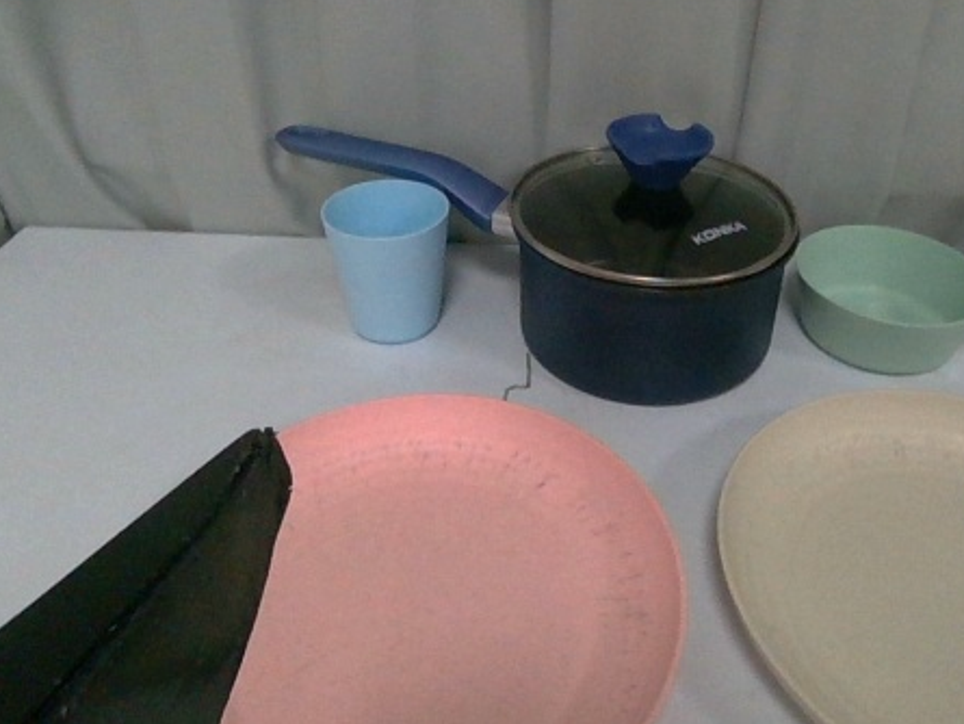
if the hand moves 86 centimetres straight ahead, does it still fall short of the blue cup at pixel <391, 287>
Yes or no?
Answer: No
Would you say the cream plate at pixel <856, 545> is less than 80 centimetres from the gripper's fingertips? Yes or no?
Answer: Yes
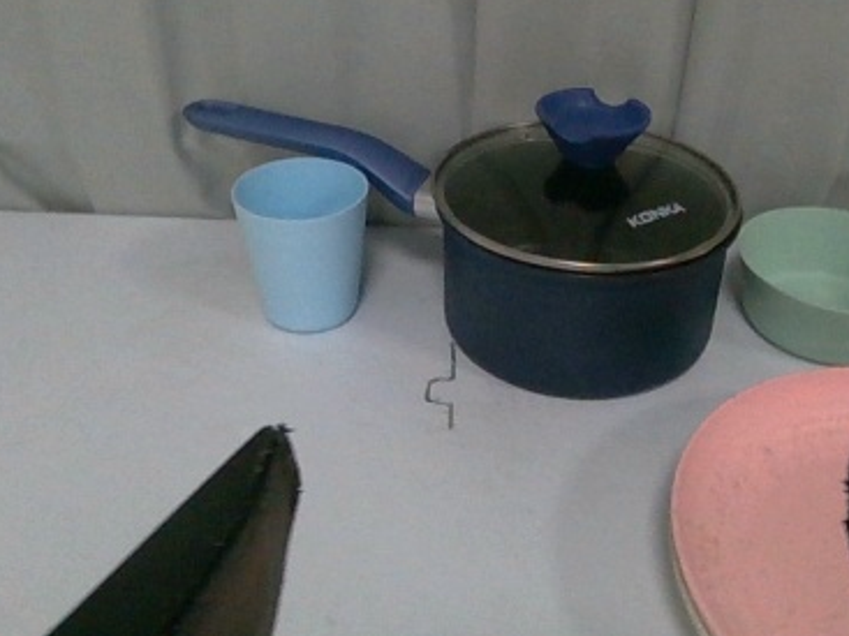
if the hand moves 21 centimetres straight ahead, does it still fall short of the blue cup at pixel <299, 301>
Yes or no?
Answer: Yes
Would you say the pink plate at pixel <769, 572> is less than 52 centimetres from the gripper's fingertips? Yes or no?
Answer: Yes
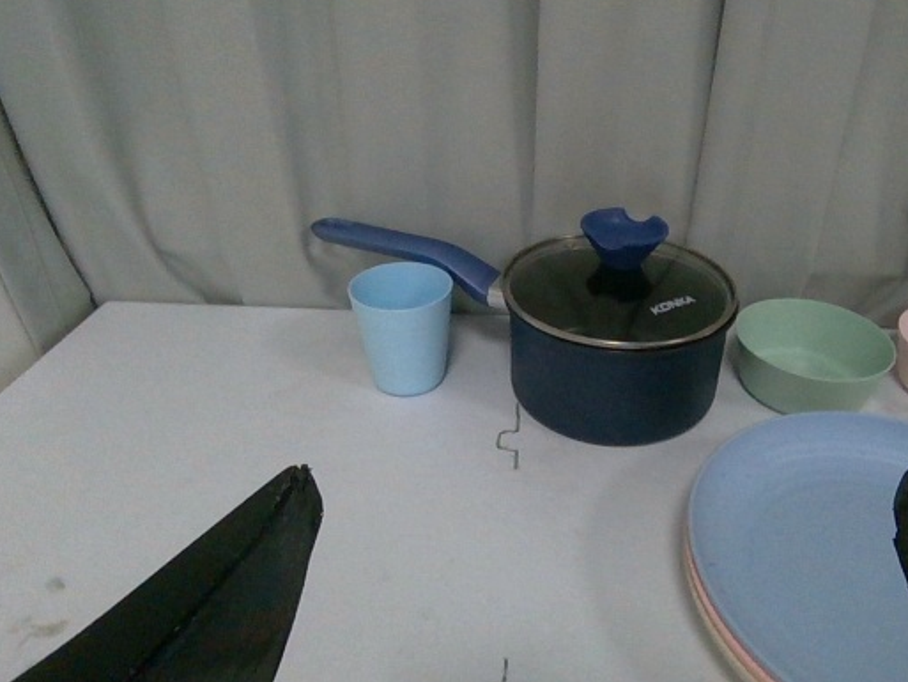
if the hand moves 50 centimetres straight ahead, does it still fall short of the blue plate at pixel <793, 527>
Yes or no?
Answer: No
